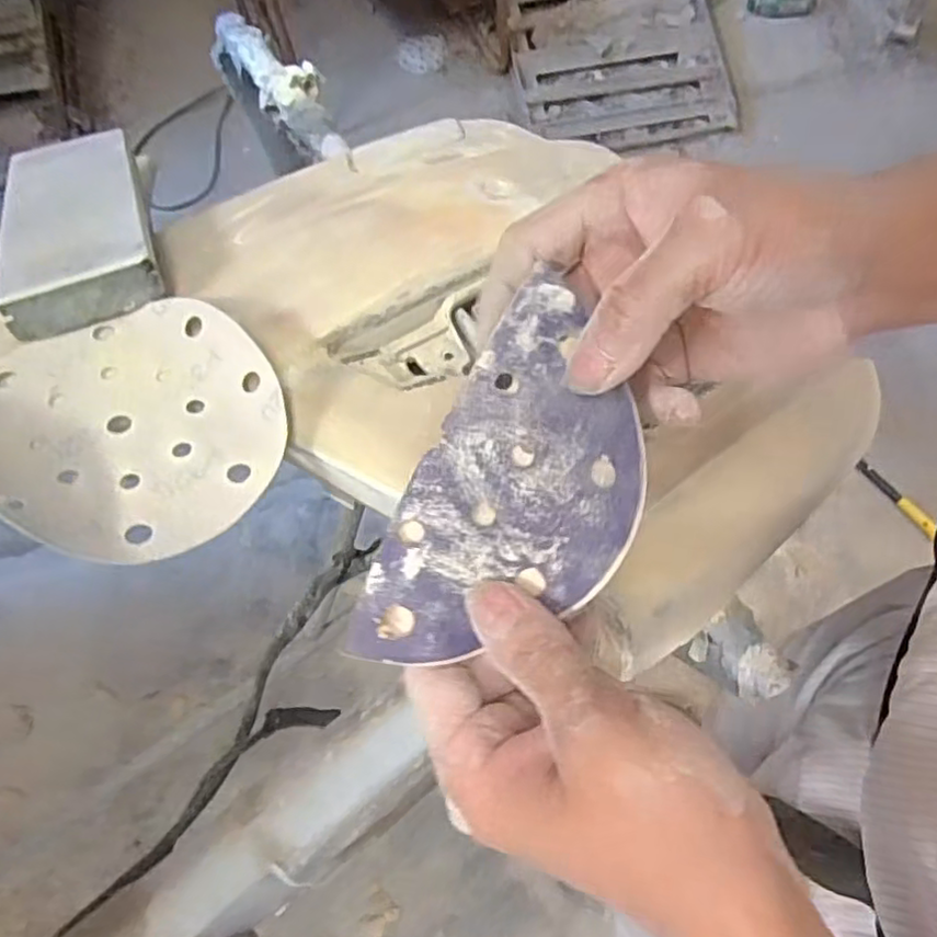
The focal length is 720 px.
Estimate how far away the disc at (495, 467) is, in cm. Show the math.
Edges: (571, 278), (362, 659)
Actual span: about 14.5 cm
Span in pixels = sqrt((571 - 362)^2 + (659 - 278)^2) = 435 px
Distance from the camera = focal length * actual span / span in pixels = 720 * 14.5 / 435 = 24.0 cm
